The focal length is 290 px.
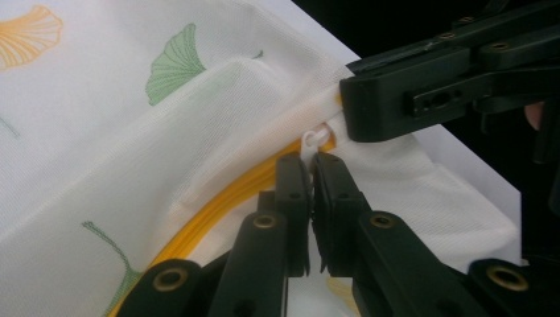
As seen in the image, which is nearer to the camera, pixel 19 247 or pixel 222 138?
pixel 19 247

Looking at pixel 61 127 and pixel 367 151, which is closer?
pixel 61 127

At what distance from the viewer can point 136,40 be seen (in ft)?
0.555

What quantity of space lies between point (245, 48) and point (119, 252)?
0.144 m

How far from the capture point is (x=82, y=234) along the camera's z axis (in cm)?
11.6

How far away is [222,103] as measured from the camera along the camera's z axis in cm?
16.4

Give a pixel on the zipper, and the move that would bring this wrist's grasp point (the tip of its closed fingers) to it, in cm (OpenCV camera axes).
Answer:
(218, 209), offset (-3.9, 1.8, 2.4)

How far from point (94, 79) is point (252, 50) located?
97 mm

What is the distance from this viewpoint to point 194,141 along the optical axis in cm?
14.6

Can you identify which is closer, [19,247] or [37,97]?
[19,247]

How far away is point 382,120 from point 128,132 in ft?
0.403

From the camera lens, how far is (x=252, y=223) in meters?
0.073

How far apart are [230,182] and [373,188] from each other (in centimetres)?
8.8

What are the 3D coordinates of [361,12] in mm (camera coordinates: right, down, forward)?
(81, -143, 279)

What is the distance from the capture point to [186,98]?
0.526 ft

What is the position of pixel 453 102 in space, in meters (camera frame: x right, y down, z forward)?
(0.084, -0.027, 0.136)

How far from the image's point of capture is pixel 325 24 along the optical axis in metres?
0.270

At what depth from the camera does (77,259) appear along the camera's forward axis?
0.366 feet
